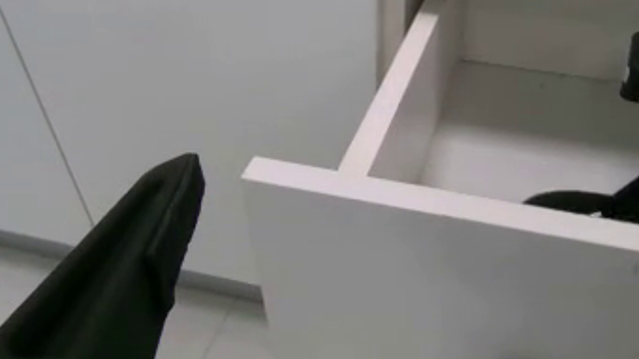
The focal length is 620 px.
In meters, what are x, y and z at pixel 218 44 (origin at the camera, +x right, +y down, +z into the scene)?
(-0.089, -0.123, 0.586)

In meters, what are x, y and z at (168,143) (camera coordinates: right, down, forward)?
(-0.158, -0.037, 0.685)

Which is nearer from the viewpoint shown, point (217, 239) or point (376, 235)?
point (376, 235)

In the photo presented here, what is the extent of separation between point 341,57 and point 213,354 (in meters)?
0.459

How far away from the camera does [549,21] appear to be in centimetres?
64.0

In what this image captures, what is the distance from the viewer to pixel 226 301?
0.875 metres

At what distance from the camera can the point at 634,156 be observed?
563 millimetres

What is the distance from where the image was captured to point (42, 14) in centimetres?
63.9

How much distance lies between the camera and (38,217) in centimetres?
84.6

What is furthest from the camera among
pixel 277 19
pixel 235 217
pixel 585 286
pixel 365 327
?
pixel 235 217

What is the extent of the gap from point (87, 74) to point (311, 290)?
442mm

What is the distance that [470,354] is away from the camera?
31.5 centimetres

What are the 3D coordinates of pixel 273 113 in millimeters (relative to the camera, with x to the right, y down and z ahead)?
(-42, -62, 610)

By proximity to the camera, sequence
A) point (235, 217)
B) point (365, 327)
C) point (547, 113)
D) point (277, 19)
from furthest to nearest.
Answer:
point (235, 217) > point (547, 113) > point (277, 19) > point (365, 327)

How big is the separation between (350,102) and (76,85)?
0.300 metres

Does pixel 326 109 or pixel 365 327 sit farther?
pixel 326 109

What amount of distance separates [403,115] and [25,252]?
2.534ft

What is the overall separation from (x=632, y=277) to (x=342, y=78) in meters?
0.355

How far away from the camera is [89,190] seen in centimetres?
77.7

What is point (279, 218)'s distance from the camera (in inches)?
11.75

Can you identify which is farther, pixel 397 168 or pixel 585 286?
pixel 397 168

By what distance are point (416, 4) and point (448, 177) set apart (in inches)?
6.11

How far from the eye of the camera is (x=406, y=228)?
276 mm
